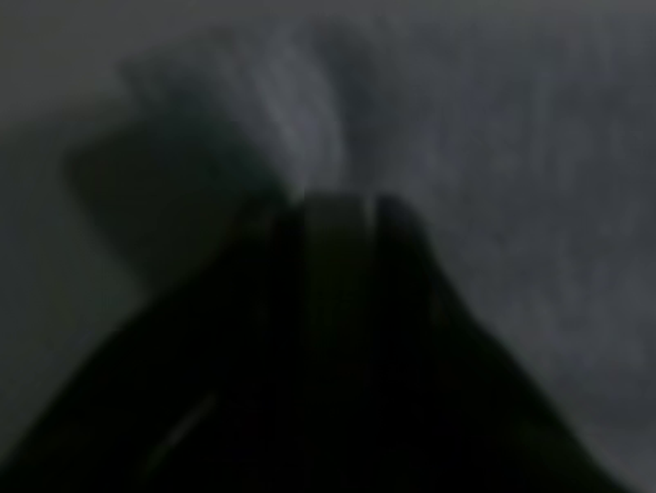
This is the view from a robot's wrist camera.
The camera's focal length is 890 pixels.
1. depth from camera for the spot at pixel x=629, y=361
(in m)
0.136 meters
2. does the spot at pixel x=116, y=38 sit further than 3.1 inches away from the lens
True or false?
true
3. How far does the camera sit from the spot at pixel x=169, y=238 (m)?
0.136 meters
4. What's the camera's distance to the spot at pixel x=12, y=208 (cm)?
13.5 centimeters
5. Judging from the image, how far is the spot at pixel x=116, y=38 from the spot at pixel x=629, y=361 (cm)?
9.2 centimeters
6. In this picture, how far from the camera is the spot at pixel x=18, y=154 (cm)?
13.5 centimeters
